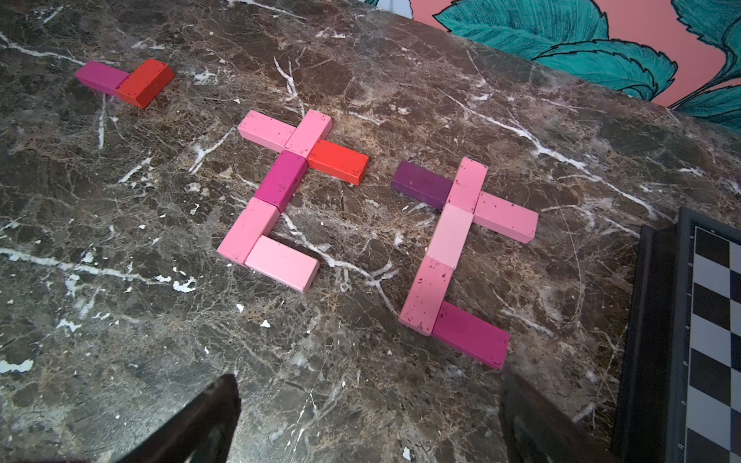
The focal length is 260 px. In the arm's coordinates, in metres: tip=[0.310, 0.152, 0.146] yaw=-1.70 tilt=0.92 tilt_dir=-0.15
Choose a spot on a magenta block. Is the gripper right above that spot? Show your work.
Magenta block: pixel (461, 330)
Going straight down, the gripper lands at: (364, 379)
Error right in the image ≈ 0.081 m
Error up in the image ≈ 0.035 m
Image right, in the arm's axes = (cos(yaw), sin(yaw)) = (cos(-1.70), sin(-1.70)) = (-0.129, -0.992)
Image up, in the arm's axes = (-sin(yaw), cos(yaw)) = (0.992, -0.129)
Move = error right · image right + error up · image up = 0.081 · (-0.129, -0.992) + 0.035 · (0.992, -0.129) = (0.024, -0.085) m
Target = tip + move = (0.310, 0.152) + (0.024, -0.085) = (0.334, 0.067) m
Length of the move = √(0.024² + (-0.085)²) = 0.088 m
Lined up (within 0.02 m)? 0.088 ≥ 0.02, so no
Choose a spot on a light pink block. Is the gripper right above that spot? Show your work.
Light pink block: pixel (256, 220)
Going straight down, the gripper lands at: (364, 379)
Error right in the image ≈ -0.107 m
Error up in the image ≈ 0.125 m
Image right, in the arm's axes = (cos(yaw), sin(yaw)) = (cos(-1.70), sin(-1.70)) = (-0.129, -0.992)
Image up, in the arm's axes = (-sin(yaw), cos(yaw)) = (0.992, -0.129)
Move = error right · image right + error up · image up = -0.107 · (-0.129, -0.992) + 0.125 · (0.992, -0.129) = (0.138, 0.090) m
Target = tip + move = (0.310, 0.152) + (0.138, 0.090) = (0.448, 0.242) m
Length of the move = √(0.138² + 0.090²) = 0.165 m
Lined up (within 0.02 m)? 0.165 ≥ 0.02, so no
